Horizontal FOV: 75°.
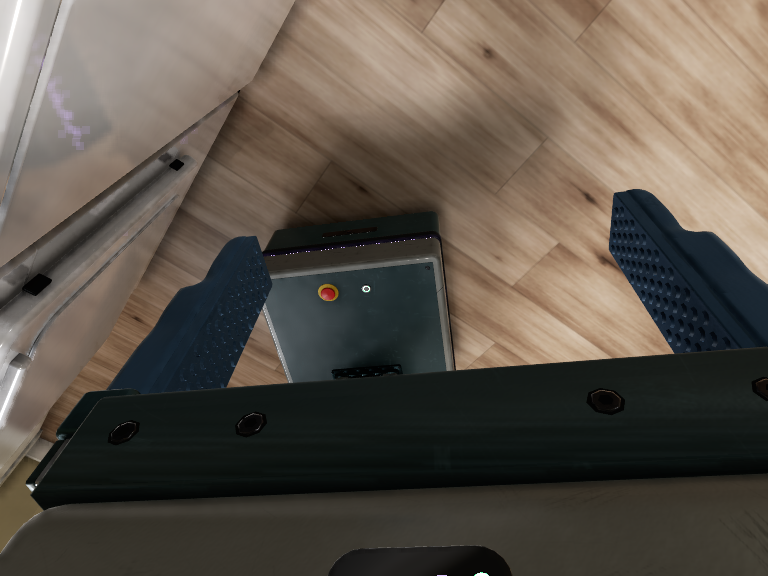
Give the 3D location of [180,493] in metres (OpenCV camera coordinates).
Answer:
(-0.027, 0.028, 0.068)

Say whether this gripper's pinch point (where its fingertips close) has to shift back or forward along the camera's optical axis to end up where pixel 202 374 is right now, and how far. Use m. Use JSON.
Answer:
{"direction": "back", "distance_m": 0.041}

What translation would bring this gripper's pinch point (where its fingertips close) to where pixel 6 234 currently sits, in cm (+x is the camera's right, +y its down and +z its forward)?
(-33.3, -3.0, 26.2)

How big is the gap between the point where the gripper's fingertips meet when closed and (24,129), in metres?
0.348

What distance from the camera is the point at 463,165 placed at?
49.09 inches

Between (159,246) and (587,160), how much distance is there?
3.831 ft

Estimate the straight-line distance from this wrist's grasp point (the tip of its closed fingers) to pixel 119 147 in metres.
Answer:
0.524

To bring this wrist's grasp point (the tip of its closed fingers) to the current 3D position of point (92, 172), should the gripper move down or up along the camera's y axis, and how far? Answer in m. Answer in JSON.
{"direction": "up", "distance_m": 0.106}

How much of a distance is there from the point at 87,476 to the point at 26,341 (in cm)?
62.4

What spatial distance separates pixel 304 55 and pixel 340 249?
1.449 ft

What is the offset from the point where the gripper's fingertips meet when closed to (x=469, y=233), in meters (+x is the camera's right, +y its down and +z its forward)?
(0.214, -0.131, 1.186)

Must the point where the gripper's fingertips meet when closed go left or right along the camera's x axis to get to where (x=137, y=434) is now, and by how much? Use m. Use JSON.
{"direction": "left", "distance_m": 0.052}

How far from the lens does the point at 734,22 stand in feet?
3.425

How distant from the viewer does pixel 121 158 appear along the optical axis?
0.590 m

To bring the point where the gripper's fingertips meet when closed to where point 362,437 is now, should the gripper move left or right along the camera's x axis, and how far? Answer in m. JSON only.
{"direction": "left", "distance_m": 0.018}

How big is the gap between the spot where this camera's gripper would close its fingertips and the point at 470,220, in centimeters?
119.6

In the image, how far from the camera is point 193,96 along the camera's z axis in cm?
72.9

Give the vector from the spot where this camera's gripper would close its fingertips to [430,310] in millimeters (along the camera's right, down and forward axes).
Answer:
(94, 67, 1015)

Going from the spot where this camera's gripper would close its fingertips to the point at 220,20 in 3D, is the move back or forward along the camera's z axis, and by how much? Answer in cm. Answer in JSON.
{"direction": "forward", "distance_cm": 46.9}

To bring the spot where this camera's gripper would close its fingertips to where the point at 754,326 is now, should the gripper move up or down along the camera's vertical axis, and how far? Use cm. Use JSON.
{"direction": "down", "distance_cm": 2.2}
